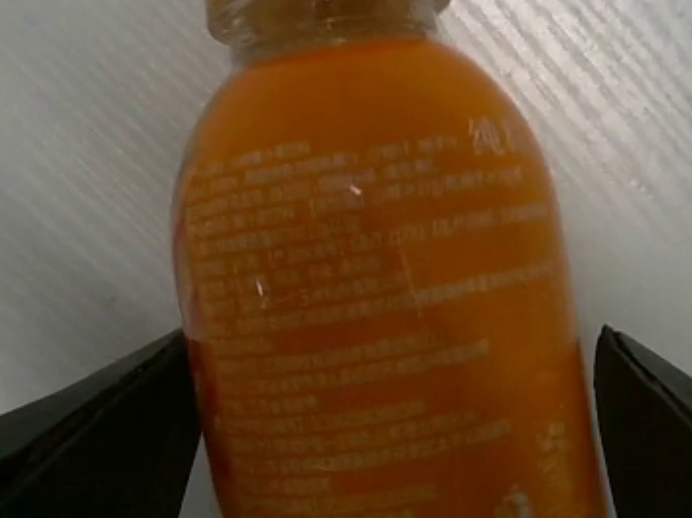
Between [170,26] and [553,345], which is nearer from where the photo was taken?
[553,345]

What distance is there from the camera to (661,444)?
0.10 meters

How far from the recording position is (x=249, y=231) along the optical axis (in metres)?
0.10

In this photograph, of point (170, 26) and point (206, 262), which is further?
point (170, 26)

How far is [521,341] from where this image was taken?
0.11 m

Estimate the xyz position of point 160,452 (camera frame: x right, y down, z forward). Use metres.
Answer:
(-0.029, 0.030, 0.125)

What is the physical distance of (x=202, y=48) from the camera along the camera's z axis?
156 millimetres

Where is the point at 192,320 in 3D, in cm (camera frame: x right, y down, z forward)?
(-2.2, 0.9, 11.4)

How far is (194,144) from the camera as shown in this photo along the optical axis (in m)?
0.12

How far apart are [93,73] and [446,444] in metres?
0.10

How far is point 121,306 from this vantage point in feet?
0.56

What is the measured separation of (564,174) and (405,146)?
67 mm

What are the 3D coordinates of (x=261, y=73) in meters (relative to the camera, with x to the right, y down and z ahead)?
(-0.012, -0.026, 0.111)

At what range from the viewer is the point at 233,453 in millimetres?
109

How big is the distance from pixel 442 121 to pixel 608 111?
0.07m

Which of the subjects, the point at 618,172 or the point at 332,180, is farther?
the point at 618,172

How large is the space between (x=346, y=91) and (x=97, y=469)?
59 mm

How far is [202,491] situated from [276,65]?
0.359 feet

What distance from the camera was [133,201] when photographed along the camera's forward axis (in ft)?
0.54

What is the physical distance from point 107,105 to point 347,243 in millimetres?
82

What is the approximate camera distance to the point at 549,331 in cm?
11.1
